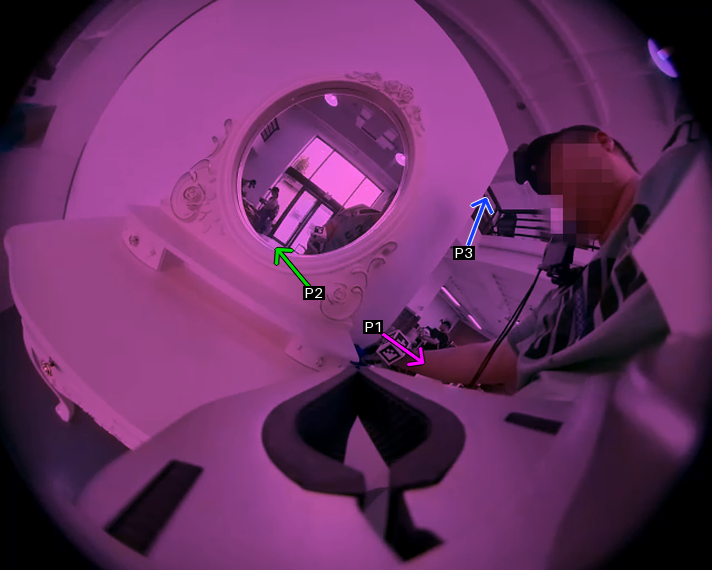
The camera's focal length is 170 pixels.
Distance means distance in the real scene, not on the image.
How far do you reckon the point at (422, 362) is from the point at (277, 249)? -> 528 mm
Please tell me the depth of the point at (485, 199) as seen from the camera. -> 2358 mm
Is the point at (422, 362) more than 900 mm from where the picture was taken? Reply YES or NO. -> NO
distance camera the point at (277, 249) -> 428 mm
